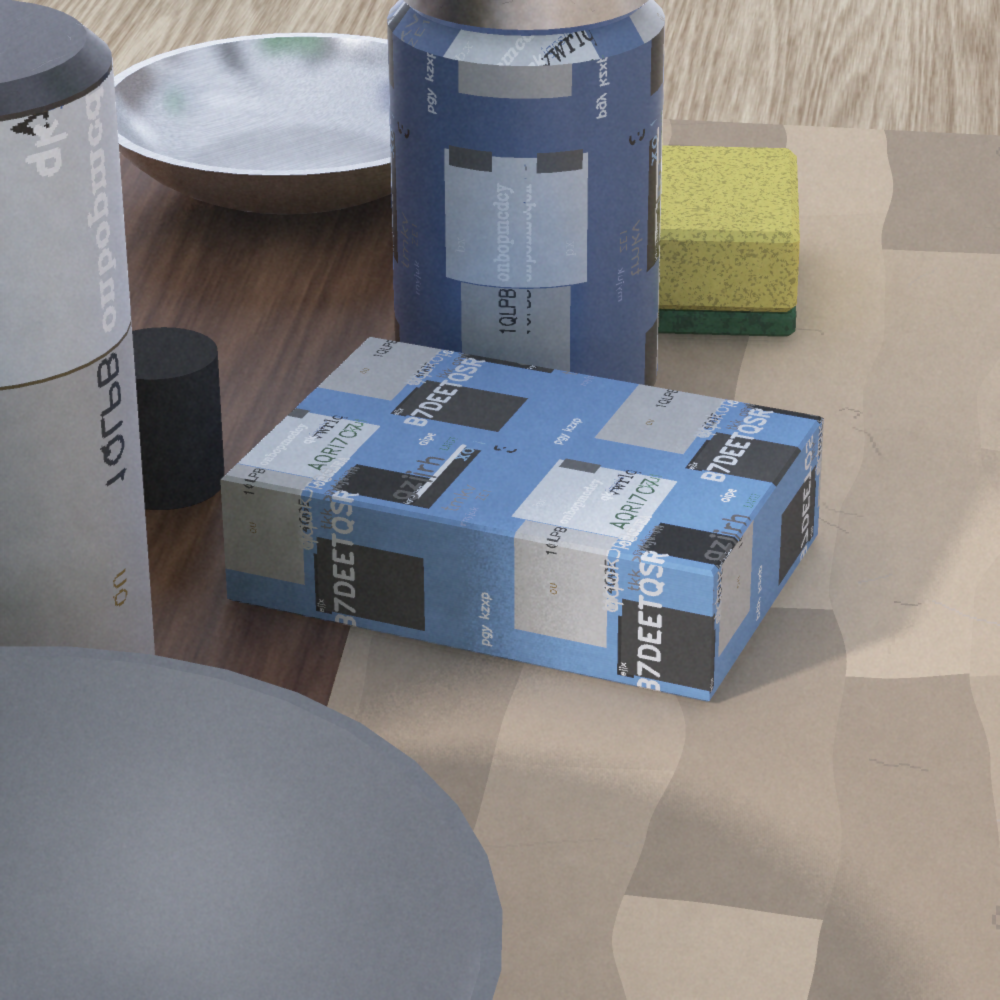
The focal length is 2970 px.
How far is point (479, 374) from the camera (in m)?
0.63
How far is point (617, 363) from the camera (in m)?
0.66
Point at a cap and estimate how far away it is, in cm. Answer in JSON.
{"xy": [178, 416], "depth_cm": 62.6}
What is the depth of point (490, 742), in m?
0.56
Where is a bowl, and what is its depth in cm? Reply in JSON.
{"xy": [263, 121], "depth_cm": 82.2}
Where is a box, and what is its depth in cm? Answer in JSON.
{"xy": [527, 514], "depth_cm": 57.3}
